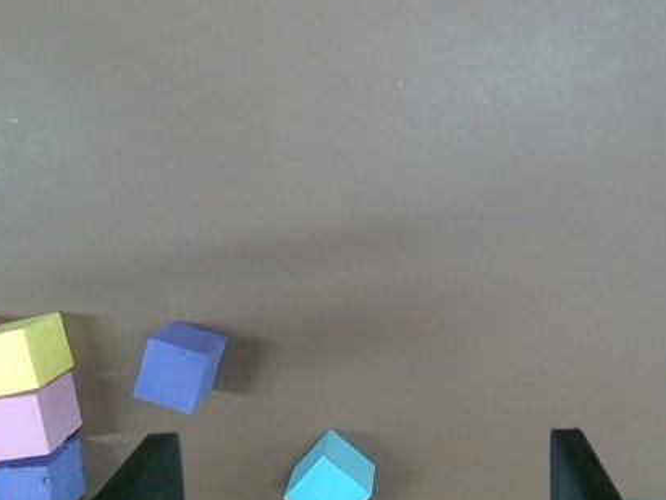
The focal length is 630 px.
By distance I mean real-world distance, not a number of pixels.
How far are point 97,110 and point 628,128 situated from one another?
51.6 centimetres

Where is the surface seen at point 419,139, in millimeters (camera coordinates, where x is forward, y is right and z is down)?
(595, 84, -106)

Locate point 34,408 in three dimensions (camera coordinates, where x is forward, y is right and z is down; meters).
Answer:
(0.631, -0.277, 0.147)

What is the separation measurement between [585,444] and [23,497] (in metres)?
0.649

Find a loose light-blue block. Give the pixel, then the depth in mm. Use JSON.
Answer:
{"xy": [330, 484], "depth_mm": 608}

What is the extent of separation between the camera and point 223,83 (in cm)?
61.3

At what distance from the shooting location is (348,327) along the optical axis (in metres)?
0.638

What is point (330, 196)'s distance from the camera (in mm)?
618

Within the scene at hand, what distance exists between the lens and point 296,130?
61.1cm

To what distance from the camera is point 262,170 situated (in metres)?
0.623

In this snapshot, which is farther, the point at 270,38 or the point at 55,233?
the point at 55,233

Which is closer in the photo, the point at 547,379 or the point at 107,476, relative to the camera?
the point at 547,379

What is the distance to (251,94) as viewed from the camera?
611 mm

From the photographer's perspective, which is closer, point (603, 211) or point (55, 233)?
point (603, 211)

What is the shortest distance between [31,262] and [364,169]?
0.353 meters

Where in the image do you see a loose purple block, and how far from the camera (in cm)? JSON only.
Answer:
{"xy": [180, 368], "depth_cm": 60.6}

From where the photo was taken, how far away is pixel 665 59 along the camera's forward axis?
547mm

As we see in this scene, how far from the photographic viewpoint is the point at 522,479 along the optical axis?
2.101ft

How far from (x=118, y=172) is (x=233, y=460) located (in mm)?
318
